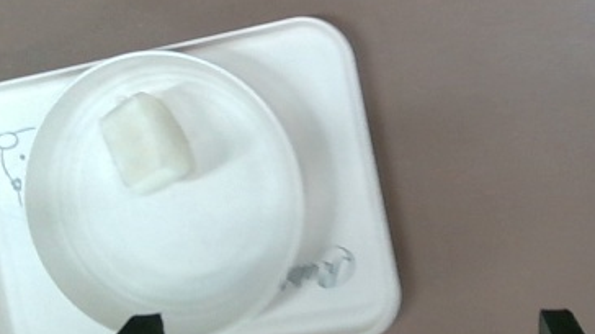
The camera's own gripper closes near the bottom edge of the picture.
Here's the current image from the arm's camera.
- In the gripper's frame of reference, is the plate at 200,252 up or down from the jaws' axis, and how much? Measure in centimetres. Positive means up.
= -8.4
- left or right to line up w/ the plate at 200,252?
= left
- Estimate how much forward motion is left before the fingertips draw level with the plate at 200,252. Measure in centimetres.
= 27.0
